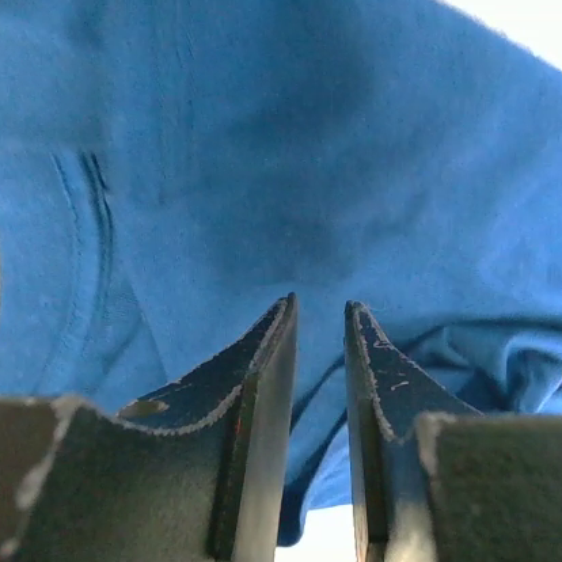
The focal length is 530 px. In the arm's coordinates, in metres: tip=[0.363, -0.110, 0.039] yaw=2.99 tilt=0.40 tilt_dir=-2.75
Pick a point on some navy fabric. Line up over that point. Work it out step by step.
Navy fabric: pixel (209, 118)
Going straight down, the gripper lands at: (301, 266)
Offset right in the picture: about -0.020 m
Offset up in the picture: about 0.052 m
Picture right, in the arm's axes = (cos(yaw), sin(yaw)) = (cos(2.99), sin(2.99)) = (-0.989, 0.151)
Picture up, in the arm's axes = (-sin(yaw), cos(yaw)) = (-0.151, -0.989)
Move = offset right * picture right + offset up * picture up = -0.020 * (-0.989, 0.151) + 0.052 * (-0.151, -0.989) = (0.012, -0.054) m
Target = tip + move = (0.363, -0.110) + (0.012, -0.054) = (0.375, -0.164) m
Length of the move = sqrt(0.012^2 + (-0.054)^2) = 0.055 m
Lined up already (within 0.02 m)? 0.055 >= 0.02, so no
